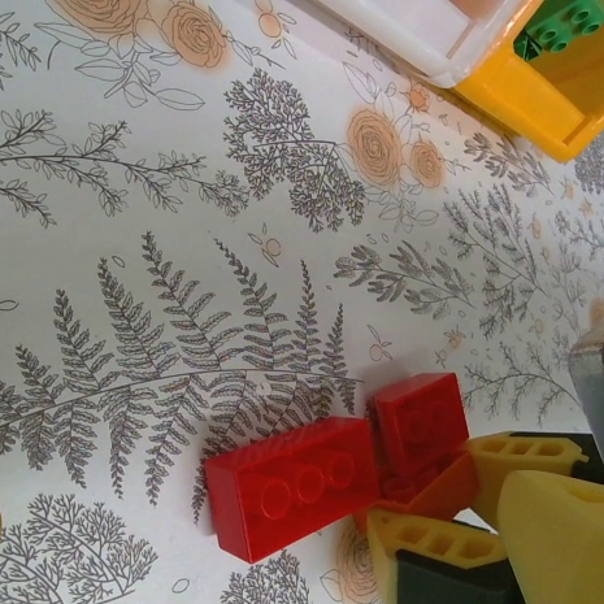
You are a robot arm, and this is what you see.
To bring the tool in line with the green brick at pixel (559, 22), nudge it right.
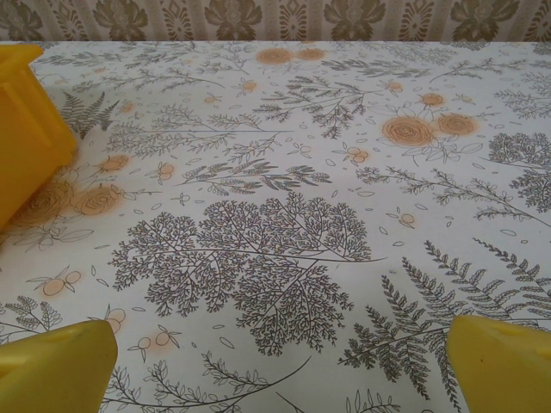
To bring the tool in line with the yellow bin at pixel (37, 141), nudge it left.
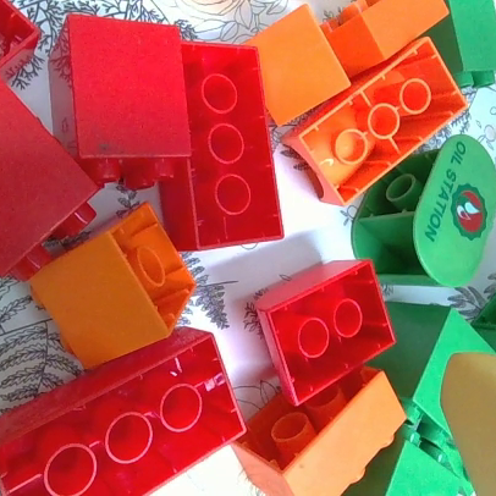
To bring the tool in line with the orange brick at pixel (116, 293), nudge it left.
